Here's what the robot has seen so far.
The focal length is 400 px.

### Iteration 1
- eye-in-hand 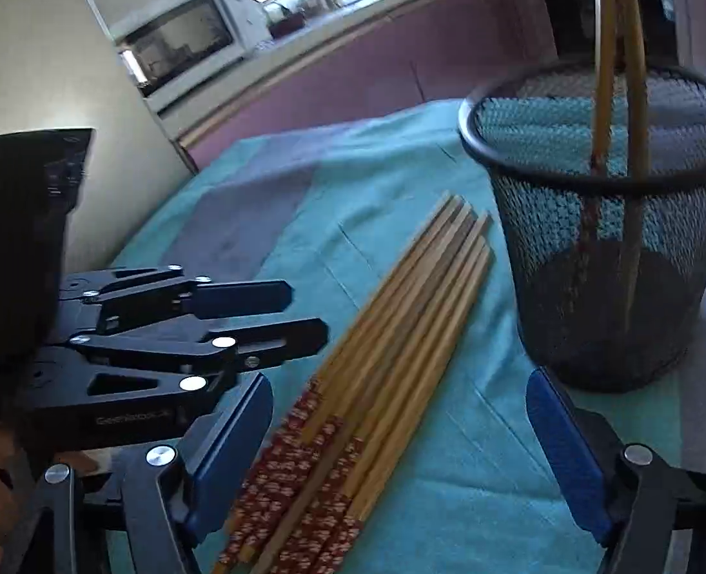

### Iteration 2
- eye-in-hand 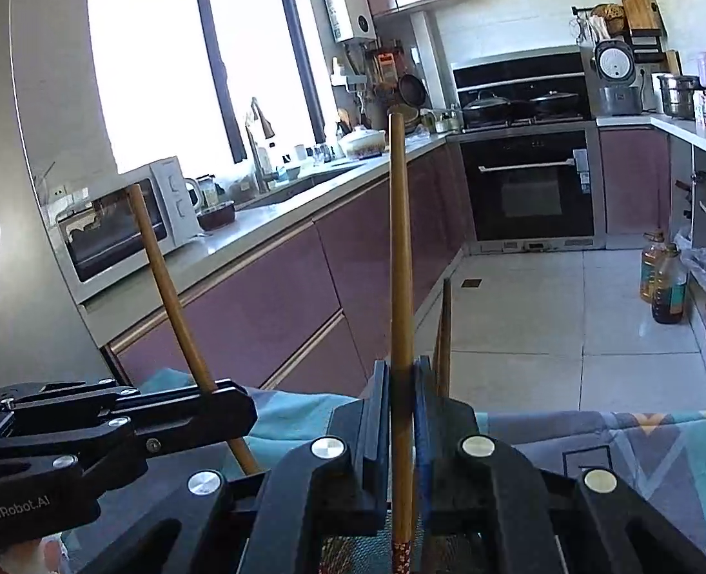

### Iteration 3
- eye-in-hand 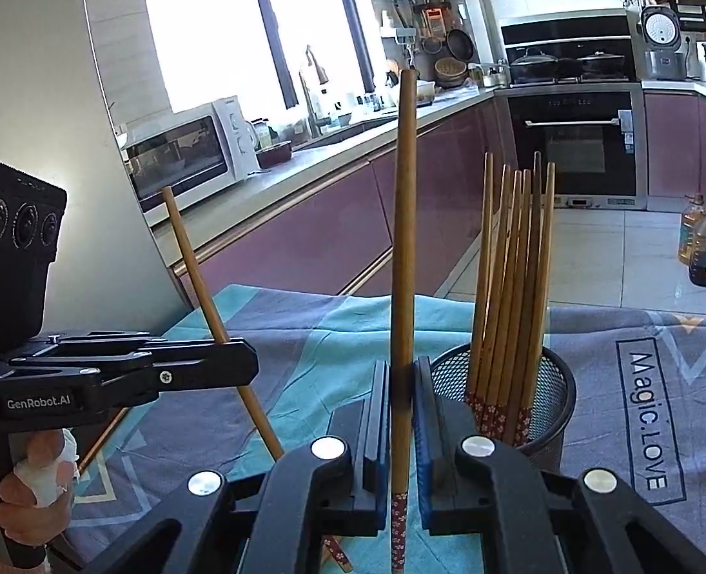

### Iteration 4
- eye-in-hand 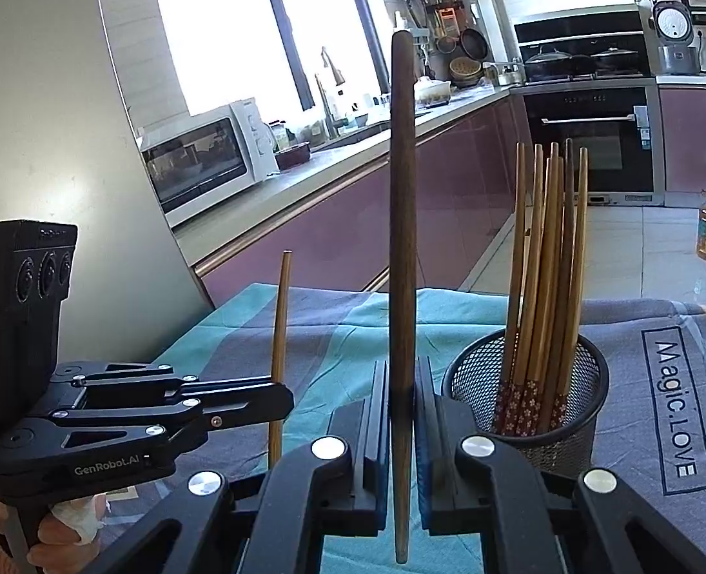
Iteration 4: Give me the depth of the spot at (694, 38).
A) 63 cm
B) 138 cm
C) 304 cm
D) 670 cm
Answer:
B
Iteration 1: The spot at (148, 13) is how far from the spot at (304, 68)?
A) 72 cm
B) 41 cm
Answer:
B
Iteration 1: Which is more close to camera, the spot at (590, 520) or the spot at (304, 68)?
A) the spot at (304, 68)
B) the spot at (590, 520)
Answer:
B
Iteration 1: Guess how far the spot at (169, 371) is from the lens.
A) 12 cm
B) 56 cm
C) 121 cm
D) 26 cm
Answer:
A
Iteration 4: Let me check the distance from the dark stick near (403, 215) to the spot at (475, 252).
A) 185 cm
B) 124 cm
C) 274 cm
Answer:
A
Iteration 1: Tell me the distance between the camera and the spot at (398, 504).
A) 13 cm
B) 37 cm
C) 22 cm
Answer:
A
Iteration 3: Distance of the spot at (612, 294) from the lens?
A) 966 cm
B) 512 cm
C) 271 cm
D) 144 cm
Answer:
D
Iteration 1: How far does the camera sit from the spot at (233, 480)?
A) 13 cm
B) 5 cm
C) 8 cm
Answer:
C
